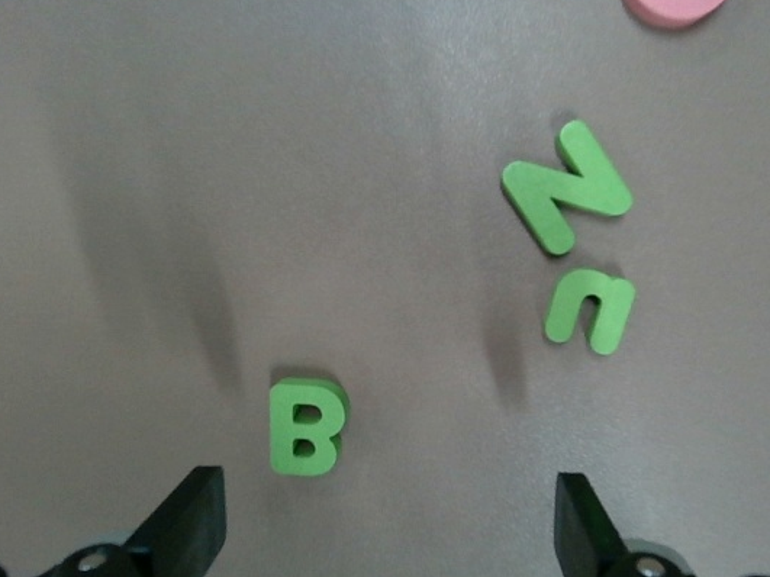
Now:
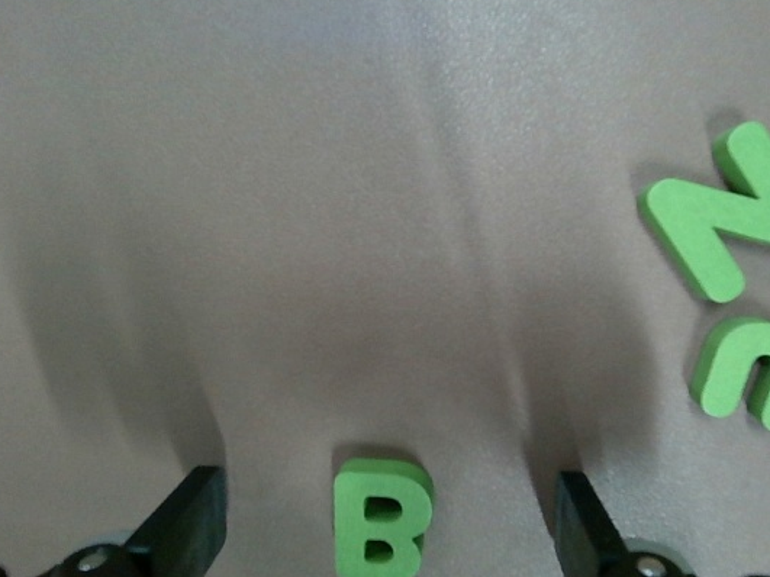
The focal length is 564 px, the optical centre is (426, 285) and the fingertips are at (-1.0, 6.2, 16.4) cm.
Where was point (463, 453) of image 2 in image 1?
[371, 371]
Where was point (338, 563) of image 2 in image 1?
[272, 457]
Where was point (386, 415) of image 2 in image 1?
[314, 342]
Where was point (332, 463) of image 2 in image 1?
[270, 379]
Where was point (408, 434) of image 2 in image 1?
[329, 357]
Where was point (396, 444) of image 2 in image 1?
[320, 366]
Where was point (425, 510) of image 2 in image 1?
[340, 415]
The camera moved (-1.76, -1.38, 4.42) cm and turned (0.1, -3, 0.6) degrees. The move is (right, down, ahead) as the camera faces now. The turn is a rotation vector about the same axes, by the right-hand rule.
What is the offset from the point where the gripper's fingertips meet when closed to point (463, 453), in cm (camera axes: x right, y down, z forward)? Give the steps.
Match in image 1: (371, 371)
Lens distortion: small
Without the rotation = (371, 371) rotated by (-0.1, 3, -0.6) degrees = (402, 372)
Disparity in y = 372 - 453 = -81 px
Pixels from centre = 372 - 285 = 87 px
Depth = (focal length * move down - pixels from centre * move ahead) / disparity = (564 * (-1.38) - 87 * 4.42) / (-81) = (-778.32 - 384.54) / (-81) = -1162.86 / (-81) = 14.4 cm
Right of the camera = (x - centre x) * depth / focal length = (463 - 426) * 14.4 / 564 = 0.9 cm
Down from the camera = (y - centre y) * depth / focal length = (453 - 285) * 14.4 / 564 = 4.3 cm
Offset = (right, down, depth) - fingertips = (0.9, 4.3, 14.4) - (-1.0, 6.2, 16.4) = (1.9, -1.9, -2.0) cm
Between the fingers? no
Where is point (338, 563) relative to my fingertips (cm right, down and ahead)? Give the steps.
Match in image 1: (272, 457)
Lens distortion: small
Without the rotation = (272, 457) rotated by (-0.1, 3, -0.6) degrees = (305, 457)
Disparity in y = 457 - 563 = -106 px
Pixels from centre = 457 - 285 = 172 px
Depth = (focal length * move down - pixels from centre * move ahead) / disparity = (564 * (-1.38) - 172 * 4.42) / (-106) = (-778.32 - 760.24) / (-106) = -1538.56 / (-106) = 14.5 cm
Right of the camera = (x - centre x) * depth / focal length = (338 - 426) * 14.5 / 564 = -2.3 cm
Down from the camera = (y - centre y) * depth / focal length = (563 - 285) * 14.5 / 564 = 7.1 cm
Offset = (right, down, depth) - fingertips = (-2.3, 7.1, 14.5) - (-1.0, 6.2, 16.4) = (-1.3, 0.9, -1.9) cm
Between the fingers? yes
